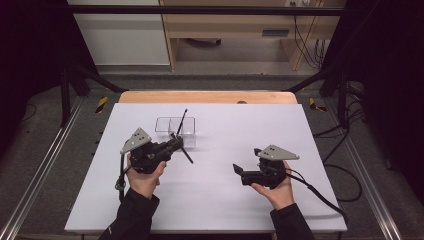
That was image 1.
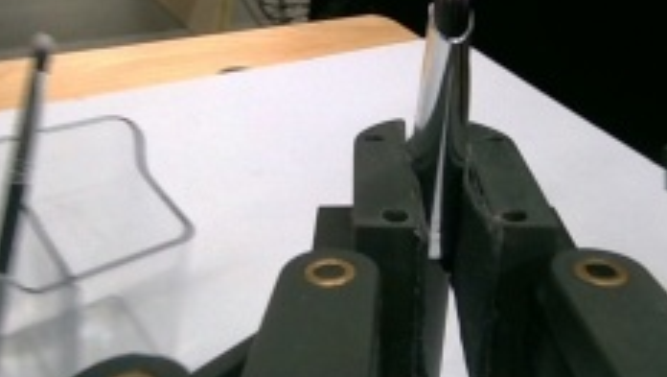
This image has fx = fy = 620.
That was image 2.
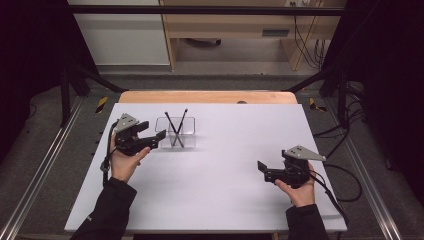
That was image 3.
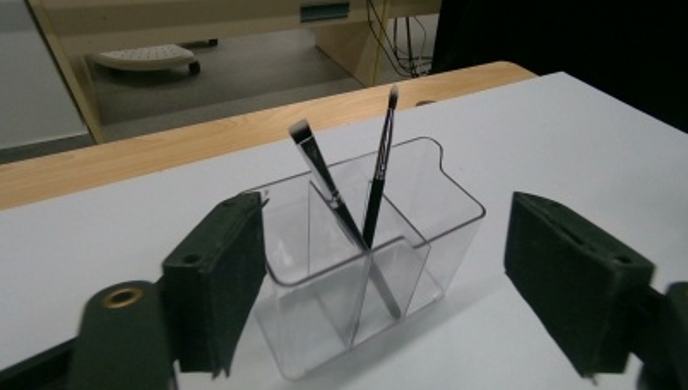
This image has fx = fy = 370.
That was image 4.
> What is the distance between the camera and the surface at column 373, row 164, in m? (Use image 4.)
Around 0.23 m.
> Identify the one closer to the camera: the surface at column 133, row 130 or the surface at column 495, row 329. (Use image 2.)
The surface at column 495, row 329.
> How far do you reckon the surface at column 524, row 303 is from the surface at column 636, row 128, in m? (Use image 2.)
Around 1.26 m.
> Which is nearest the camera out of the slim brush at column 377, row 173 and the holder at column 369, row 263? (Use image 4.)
The holder.
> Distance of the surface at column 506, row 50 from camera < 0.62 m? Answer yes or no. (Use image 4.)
No.
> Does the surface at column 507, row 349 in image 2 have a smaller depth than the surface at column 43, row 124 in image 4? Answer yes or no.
Yes.
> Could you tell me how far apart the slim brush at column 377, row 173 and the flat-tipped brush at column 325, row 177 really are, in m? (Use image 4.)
Around 0.04 m.
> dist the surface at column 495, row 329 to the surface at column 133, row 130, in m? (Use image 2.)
Around 0.19 m.
